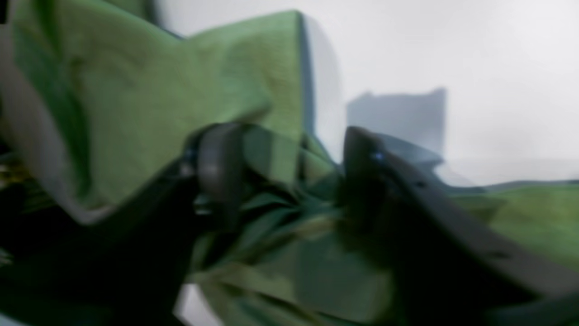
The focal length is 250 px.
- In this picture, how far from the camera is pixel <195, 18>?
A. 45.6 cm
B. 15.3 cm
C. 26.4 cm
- B.
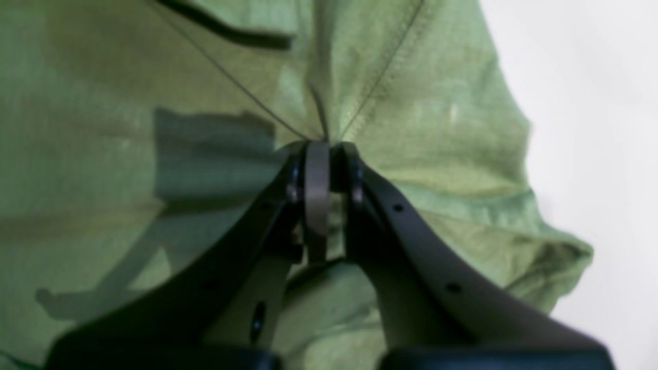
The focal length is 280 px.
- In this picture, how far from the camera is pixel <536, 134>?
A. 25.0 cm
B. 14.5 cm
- B.
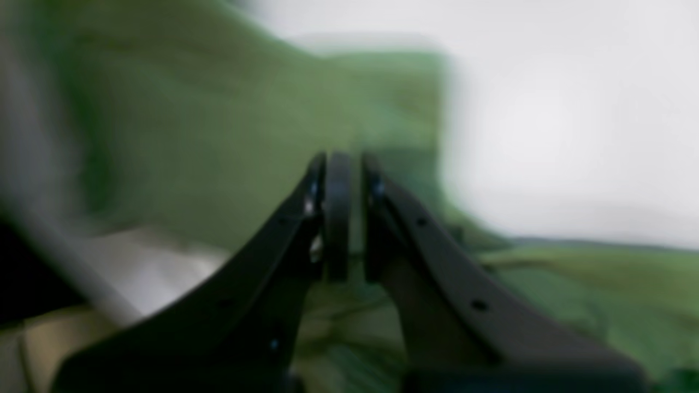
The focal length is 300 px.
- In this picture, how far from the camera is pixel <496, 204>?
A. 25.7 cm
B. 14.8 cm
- B.
